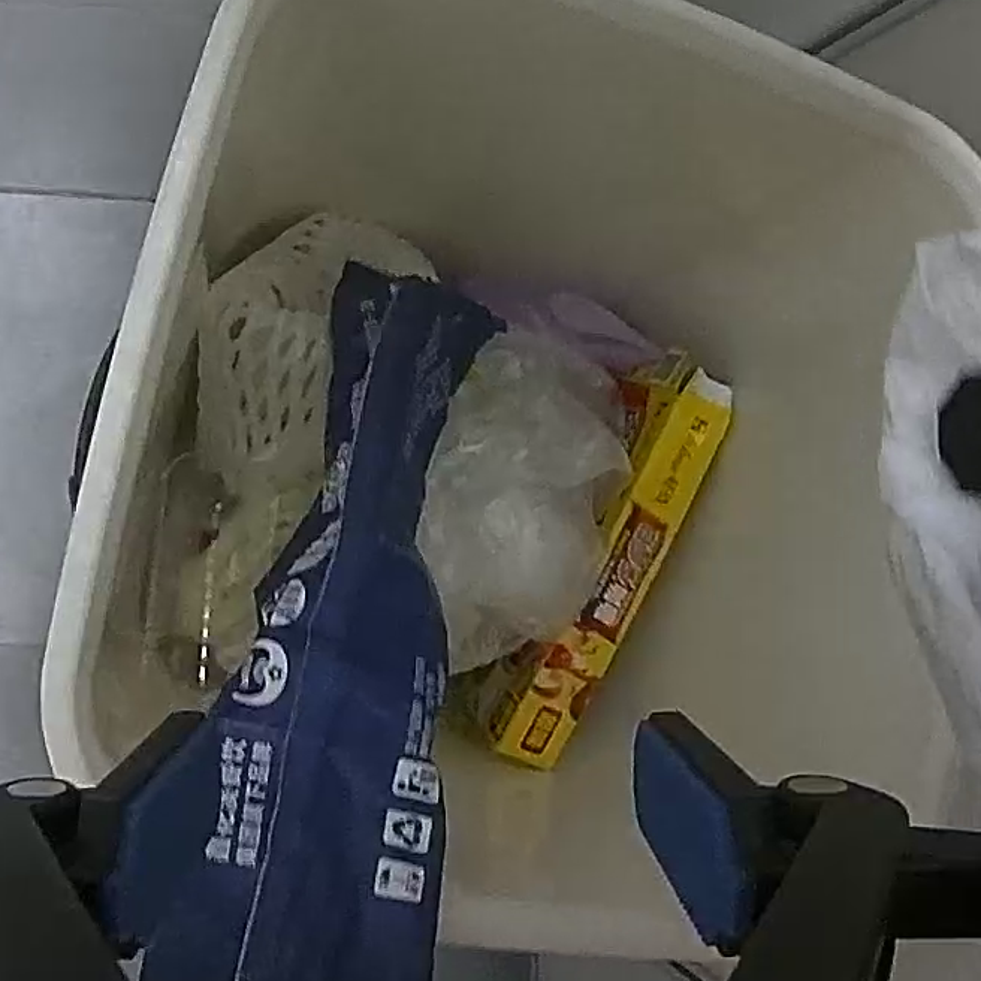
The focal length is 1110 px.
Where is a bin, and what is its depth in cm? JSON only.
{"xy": [482, 94], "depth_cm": 27.2}
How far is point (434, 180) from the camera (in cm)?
32.2
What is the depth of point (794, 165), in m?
0.27
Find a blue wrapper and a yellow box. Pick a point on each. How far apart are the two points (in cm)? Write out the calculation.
Blue wrapper: pixel (283, 850), depth ≈ 18.8 cm
Yellow box: pixel (524, 702), depth ≈ 35.5 cm
Gap across the image ≈ 5.8 cm
Depth gap = 35.5 - 18.8 = 16.7 cm
Straight-line distance = sqrt(gap across the image^2 + depth gap^2) = sqrt(5.8^2 + 16.7^2) = 17.7 cm
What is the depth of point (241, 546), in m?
0.33
